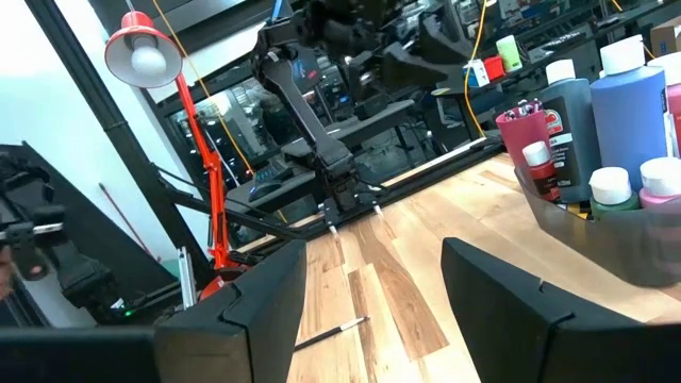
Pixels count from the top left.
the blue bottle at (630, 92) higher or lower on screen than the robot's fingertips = higher
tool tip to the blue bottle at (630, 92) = 29.6 cm
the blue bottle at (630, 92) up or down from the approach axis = up
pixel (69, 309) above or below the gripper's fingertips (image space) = below
